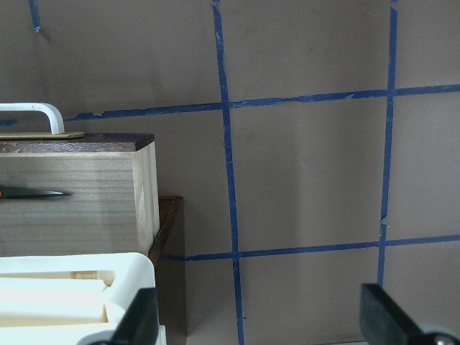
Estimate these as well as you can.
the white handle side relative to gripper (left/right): left
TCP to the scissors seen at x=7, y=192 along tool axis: 21.9 centimetres
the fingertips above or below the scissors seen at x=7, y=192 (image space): below
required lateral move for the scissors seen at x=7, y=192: left
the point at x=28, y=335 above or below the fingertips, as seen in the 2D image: below
